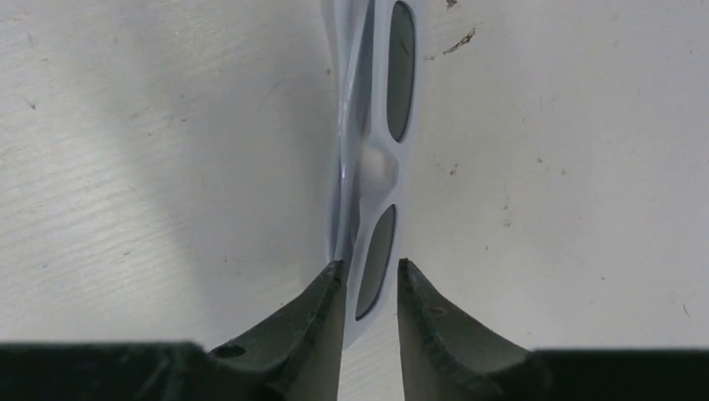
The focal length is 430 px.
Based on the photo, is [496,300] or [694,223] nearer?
[496,300]

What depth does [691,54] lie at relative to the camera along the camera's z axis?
0.215m

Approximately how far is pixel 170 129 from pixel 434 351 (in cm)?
13.6

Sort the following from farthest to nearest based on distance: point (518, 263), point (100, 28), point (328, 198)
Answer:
point (518, 263) → point (328, 198) → point (100, 28)

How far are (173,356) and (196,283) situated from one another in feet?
0.521

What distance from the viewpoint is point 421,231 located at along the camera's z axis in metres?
0.201

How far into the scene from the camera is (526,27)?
19.0 centimetres

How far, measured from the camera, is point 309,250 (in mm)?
190

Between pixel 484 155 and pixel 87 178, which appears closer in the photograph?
pixel 87 178

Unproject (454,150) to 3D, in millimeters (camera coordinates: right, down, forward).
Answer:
(46, -23, 196)

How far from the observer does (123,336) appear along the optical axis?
0.586 feet

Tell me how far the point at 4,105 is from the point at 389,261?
156mm

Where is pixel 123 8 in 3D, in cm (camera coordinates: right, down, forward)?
(-7.9, -6.6, 15.4)

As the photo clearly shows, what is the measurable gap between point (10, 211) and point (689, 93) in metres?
0.313

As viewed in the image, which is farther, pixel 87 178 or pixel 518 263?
pixel 518 263

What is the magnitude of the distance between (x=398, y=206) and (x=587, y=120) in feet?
0.346

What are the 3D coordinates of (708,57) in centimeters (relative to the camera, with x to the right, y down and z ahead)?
(18.5, -7.5, 21.8)

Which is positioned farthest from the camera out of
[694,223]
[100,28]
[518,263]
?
[694,223]

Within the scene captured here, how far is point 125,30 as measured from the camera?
15.5cm

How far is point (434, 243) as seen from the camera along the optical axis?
0.204 metres

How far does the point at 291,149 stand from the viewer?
0.584ft

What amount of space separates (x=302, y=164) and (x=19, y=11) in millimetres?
105

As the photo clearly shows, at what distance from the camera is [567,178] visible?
21.4 centimetres
